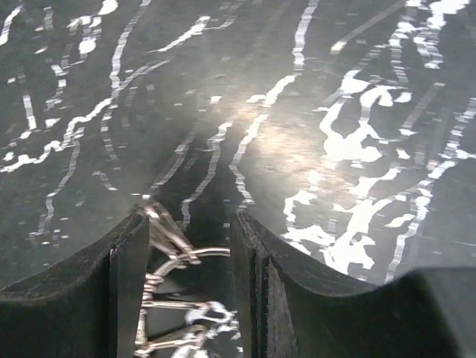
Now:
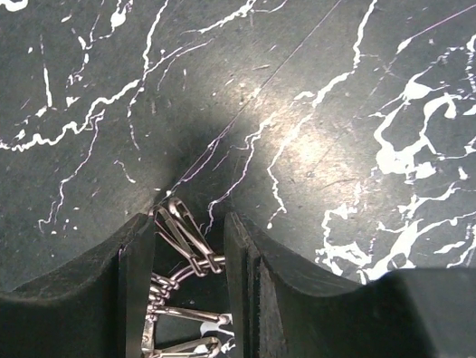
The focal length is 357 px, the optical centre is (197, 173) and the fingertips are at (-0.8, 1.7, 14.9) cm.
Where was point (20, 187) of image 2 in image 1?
[11, 204]
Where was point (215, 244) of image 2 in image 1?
[191, 238]
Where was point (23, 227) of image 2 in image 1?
[17, 240]
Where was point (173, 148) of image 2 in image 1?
[146, 155]
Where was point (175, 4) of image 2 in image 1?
[137, 29]
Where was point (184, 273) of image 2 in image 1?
[167, 267]
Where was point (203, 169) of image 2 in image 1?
[175, 172]
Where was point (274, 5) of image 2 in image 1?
[222, 22]
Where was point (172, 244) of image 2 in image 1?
[151, 241]
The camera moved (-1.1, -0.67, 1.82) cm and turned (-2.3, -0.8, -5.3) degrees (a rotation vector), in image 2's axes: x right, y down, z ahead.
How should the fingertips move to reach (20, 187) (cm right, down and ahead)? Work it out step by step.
Same point in image 1: (11, 204)
Lens distortion: small
Without the rotation = (11, 204) rotated by (2.3, 0.8, 5.3) degrees = (16, 173)
Disparity in y = 173 - 187 = -14 px
Pixels from centre = 173 - 173 = 0 px
Depth = (focal length × move down - pixels from centre × move ahead) / disparity = (357 × (-0.67) - 0 × 1.82) / (-14) = (-239.19 - 0) / (-14) = -239.19 / (-14) = 17.1 cm
Right of the camera = (x - centre x) × depth / focal length = (20 - 197) × 17.1 / 357 = -8.5 cm
Down from the camera = (y - centre y) × depth / focal length = (187 - 173) × 17.1 / 357 = 0.7 cm
Offset = (right, down, depth) - fingertips = (-8.5, 0.7, 17.1) - (-0.8, 1.7, 14.9) = (-7.7, -1.0, 2.2) cm
Between the fingers? no
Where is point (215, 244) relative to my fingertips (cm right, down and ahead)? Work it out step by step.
Same point in image 1: (191, 238)
Lens distortion: small
Without the rotation = (191, 238) rotated by (2.3, 0.8, 5.3) degrees = (191, 223)
Disparity in x = 191 - 215 = -24 px
Pixels from centre = 191 - 197 = -6 px
Depth = (focal length × move right - pixels from centre × move ahead) / disparity = (357 × (-1.1) - (-6) × 1.82) / (-24) = (-392.7 - (-10.92)) / (-24) = -381.78 / (-24) = 15.9 cm
Right of the camera = (x - centre x) × depth / focal length = (215 - 197) × 15.9 / 357 = 0.8 cm
Down from the camera = (y - centre y) × depth / focal length = (244 - 173) × 15.9 / 357 = 3.2 cm
Offset = (right, down, depth) - fingertips = (0.8, 3.2, 15.9) - (-0.8, 1.7, 14.9) = (1.6, 1.5, 1.0) cm
Between the fingers? maybe
